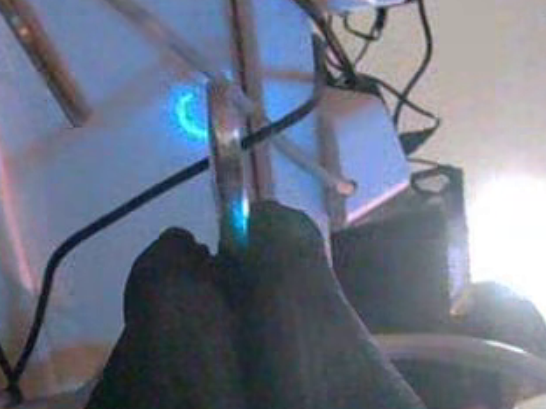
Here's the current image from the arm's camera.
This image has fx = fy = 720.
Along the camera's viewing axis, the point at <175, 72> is 41.9 cm out.
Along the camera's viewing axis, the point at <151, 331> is 7.4 cm out.
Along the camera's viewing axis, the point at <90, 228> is 36.0 cm out.
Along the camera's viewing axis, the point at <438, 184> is 79.6 cm out.
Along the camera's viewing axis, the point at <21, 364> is 42.0 cm out.
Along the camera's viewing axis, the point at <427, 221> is 66.0 cm out.
